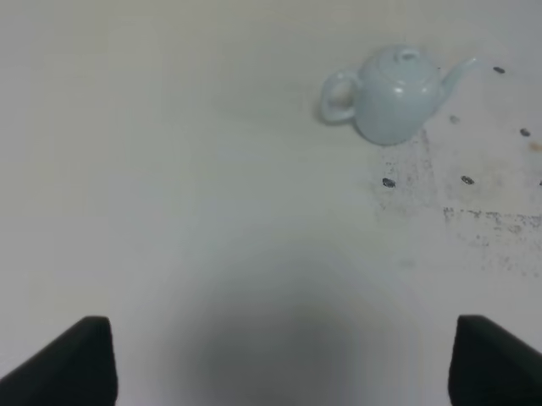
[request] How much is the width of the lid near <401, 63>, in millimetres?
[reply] around 44 millimetres
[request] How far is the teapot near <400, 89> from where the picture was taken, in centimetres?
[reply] around 41.0 centimetres
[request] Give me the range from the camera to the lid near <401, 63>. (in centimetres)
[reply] around 41.4 centimetres
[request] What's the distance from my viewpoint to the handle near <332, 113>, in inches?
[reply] around 17.9 inches
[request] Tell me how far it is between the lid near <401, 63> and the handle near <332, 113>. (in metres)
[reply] around 0.073 metres
